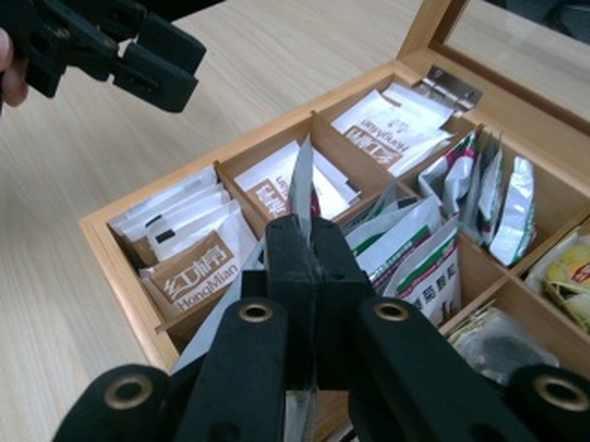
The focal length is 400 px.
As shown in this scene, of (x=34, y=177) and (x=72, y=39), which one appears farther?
(x=34, y=177)

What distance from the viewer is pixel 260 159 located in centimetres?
24.4

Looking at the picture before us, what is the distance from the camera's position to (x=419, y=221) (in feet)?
0.623

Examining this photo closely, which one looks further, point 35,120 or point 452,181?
point 35,120

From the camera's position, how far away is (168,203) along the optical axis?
0.209 metres

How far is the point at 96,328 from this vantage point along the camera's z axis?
0.243 meters

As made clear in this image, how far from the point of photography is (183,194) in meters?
0.213

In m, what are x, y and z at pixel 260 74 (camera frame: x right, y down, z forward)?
(-0.034, -0.146, 0.396)

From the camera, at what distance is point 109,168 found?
32.3 centimetres

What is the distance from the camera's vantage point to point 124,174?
31.9 cm

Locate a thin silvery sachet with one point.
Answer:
(301,185)

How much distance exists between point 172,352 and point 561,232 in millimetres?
188

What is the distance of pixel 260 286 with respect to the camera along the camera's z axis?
0.291 ft

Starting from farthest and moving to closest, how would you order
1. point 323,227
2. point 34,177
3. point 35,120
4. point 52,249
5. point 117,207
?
1. point 35,120
2. point 34,177
3. point 52,249
4. point 117,207
5. point 323,227

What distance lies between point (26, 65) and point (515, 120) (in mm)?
274

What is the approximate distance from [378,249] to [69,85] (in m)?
0.370

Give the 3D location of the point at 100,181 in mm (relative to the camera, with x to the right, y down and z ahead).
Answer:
(-159, -32, 315)
